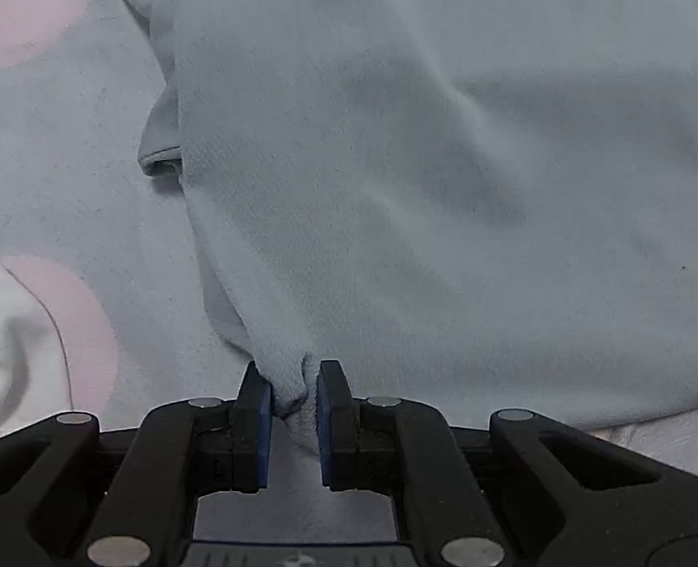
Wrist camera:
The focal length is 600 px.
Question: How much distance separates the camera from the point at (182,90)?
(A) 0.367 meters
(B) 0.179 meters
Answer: B

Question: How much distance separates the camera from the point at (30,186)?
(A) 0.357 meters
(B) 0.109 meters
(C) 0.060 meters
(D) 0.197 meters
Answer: D

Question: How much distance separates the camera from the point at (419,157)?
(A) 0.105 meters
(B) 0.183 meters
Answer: B

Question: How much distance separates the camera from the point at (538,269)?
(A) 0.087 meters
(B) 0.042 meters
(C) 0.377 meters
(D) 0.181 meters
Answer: D

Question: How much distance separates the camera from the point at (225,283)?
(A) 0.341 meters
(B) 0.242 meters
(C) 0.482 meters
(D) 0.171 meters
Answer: D

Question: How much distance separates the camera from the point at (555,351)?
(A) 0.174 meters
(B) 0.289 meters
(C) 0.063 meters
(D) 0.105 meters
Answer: A

